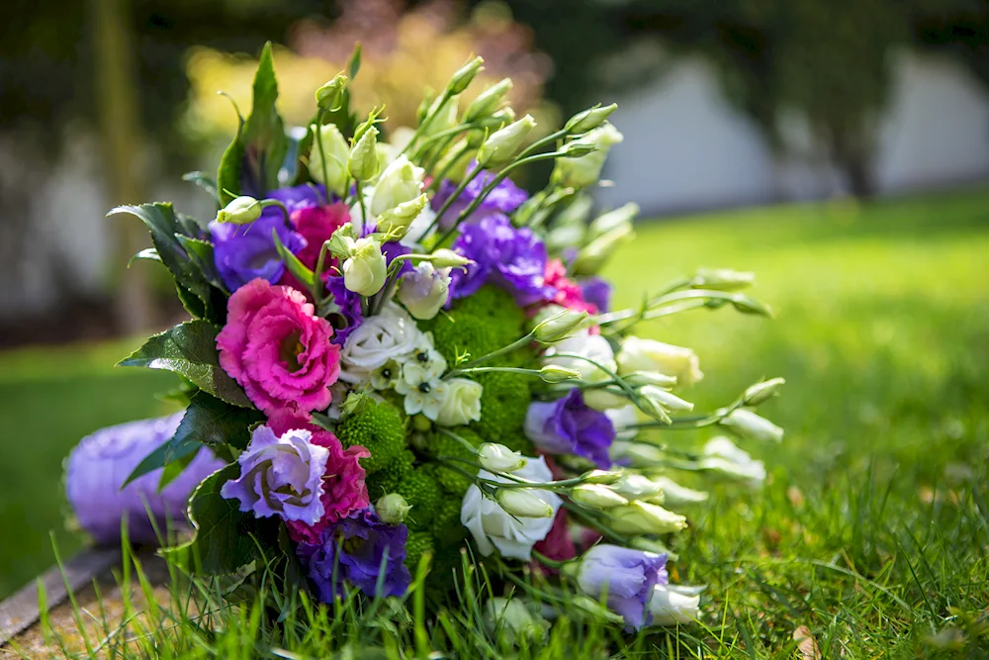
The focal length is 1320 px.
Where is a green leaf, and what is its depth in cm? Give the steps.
Position in the image: (263, 131)
Endpoints: (259, 198), (269, 42)
Size in the image = √((269 − 259)² + (198 − 42)²) = 156 px
Physical size ≈ 8.0 cm
Distance = focal length × physical size ÷ size in the image = 1320 × 8.0 ÷ 156 = 67.7 cm
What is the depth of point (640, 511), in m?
0.615
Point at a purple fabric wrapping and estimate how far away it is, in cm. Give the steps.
Position in the image: (115, 468)
Endpoints: (69, 500), (212, 454)
Size in the image = √((212 − 69)² + (500 − 454)²) = 150 px
Physical size ≈ 8.9 cm
Distance = focal length × physical size ÷ size in the image = 1320 × 8.9 ÷ 150 = 78.3 cm
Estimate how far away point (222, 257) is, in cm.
63.3
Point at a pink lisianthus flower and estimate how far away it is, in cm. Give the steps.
Position in the image: (278, 348)
Endpoints: (238, 289), (318, 409)
Size in the image = √((318 − 238)² + (409 − 289)²) = 144 px
Physical size ≈ 6.7 cm
Distance = focal length × physical size ÷ size in the image = 1320 × 6.7 ÷ 144 = 61.4 cm
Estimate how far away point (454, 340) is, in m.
0.651
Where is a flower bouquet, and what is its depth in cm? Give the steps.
Position in the image: (428, 364)
Endpoints: (127, 206), (685, 522)
Size in the image = √((685 − 127)² + (522 − 206)²) = 641 px
Physical size ≈ 30.8 cm
Distance = focal length × physical size ÷ size in the image = 1320 × 30.8 ÷ 641 = 63.4 cm
